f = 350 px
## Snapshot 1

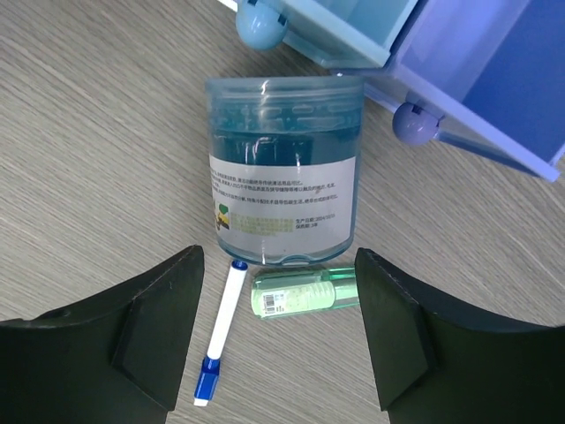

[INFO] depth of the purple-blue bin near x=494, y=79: 0.160 m.
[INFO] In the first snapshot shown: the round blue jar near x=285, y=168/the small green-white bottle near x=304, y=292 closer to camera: The round blue jar.
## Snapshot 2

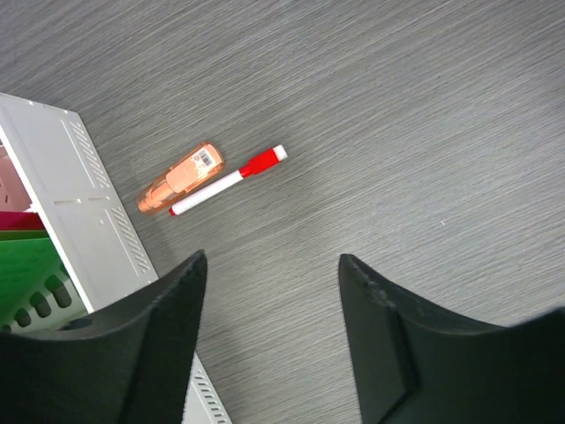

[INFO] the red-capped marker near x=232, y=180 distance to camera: 0.287 m.
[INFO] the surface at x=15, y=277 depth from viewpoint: 0.258 m.
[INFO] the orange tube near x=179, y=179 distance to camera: 0.288 m.
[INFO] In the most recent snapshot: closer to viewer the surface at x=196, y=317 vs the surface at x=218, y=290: The surface at x=196, y=317.
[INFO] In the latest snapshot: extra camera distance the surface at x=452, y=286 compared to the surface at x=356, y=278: 0.174 m.
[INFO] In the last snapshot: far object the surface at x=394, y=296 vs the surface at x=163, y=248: The surface at x=163, y=248.
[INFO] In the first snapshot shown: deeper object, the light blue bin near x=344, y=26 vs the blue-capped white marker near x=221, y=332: The blue-capped white marker.
